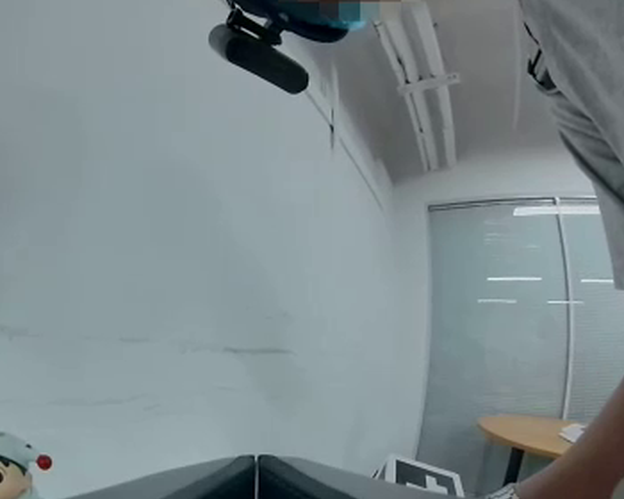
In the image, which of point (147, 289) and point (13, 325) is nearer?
point (13, 325)

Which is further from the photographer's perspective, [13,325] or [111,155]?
[111,155]

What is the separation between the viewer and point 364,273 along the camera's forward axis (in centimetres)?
146.8

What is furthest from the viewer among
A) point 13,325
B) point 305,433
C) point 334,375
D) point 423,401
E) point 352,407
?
point 423,401

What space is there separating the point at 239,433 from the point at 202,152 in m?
0.696

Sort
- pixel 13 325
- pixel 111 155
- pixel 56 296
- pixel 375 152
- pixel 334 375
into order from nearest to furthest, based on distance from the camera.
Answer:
pixel 13 325
pixel 56 296
pixel 111 155
pixel 334 375
pixel 375 152

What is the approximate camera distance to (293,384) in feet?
2.558

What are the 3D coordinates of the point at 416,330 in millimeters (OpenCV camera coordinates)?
(798, 570, 1948)

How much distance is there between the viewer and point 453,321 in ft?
6.233

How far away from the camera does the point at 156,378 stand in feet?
1.290

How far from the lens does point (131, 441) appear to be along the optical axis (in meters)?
0.316

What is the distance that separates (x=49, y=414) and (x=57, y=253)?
245mm

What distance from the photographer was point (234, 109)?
719 millimetres

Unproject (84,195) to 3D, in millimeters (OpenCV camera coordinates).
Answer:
(-349, -111, 347)

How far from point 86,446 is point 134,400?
0.116 meters

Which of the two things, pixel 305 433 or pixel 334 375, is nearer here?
pixel 305 433

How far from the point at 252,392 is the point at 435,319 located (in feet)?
5.687

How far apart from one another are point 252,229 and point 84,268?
432mm

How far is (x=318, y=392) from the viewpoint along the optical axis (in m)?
0.915

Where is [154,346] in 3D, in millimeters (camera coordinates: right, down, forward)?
(-283, 165, 406)

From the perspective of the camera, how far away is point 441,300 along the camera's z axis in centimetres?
199.5

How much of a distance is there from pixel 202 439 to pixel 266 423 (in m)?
0.240

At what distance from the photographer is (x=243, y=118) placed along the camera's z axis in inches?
29.37
